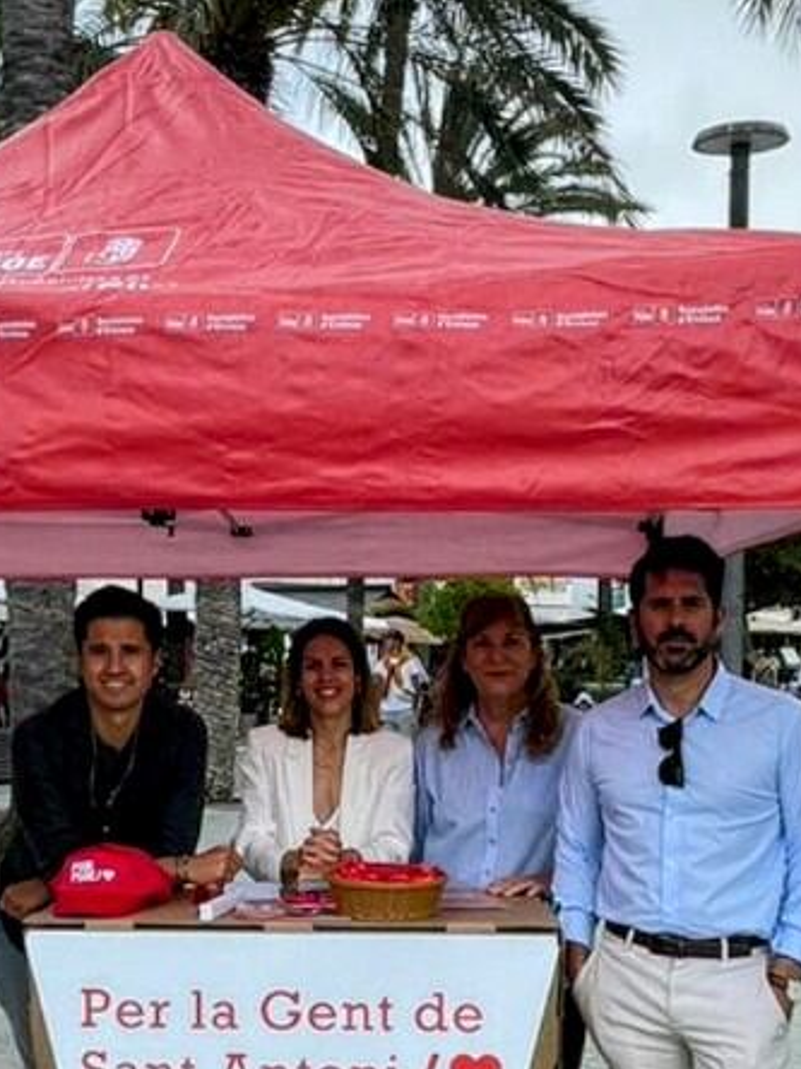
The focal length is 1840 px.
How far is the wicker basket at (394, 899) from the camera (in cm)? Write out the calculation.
Endpoints: (330, 894), (443, 897)
True size ≈ 23.8 cm
Apparent size = √((443 - 330)² + (897 - 894)²) = 113 px
Depth = focal length · true size / apparent size = 1840 · 23.8 / 113 = 387.5 cm
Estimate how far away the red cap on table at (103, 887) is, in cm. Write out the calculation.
Endpoints: (51, 882), (173, 882)
True size ≈ 26.4 cm
Apparent size = 173 - 51 = 122 px
Depth = focal length · true size / apparent size = 1840 · 26.4 / 122 = 398.2 cm
